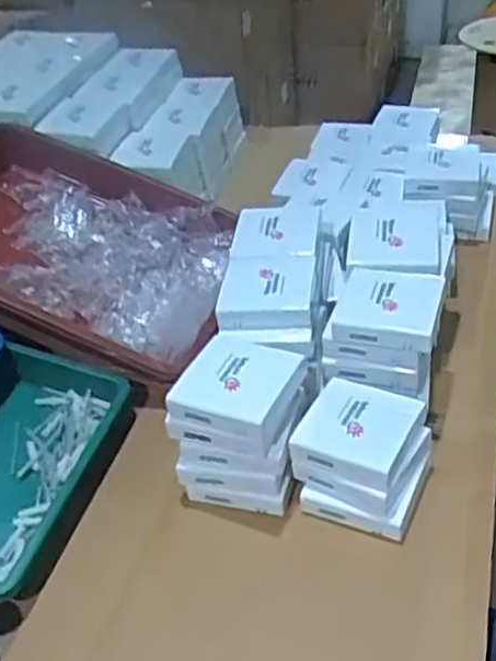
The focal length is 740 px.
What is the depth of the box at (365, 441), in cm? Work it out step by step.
Opposite edges: (298, 424), (406, 452)
Real size ≈ 9.1 cm
Size in pixels = √((406 − 298)² + (452 − 424)²) = 112 px
Distance from the camera = focal length × real size ÷ size in pixels = 740 × 9.1 ÷ 112 = 60.1 cm
